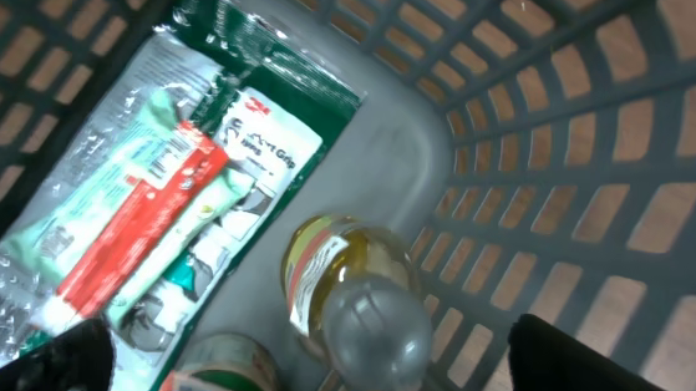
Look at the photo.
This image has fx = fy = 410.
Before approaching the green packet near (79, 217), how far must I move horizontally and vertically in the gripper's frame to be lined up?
left: 131 mm; down: 39 mm

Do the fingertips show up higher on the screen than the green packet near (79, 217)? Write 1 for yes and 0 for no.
0

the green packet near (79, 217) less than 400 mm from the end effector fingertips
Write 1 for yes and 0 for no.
1

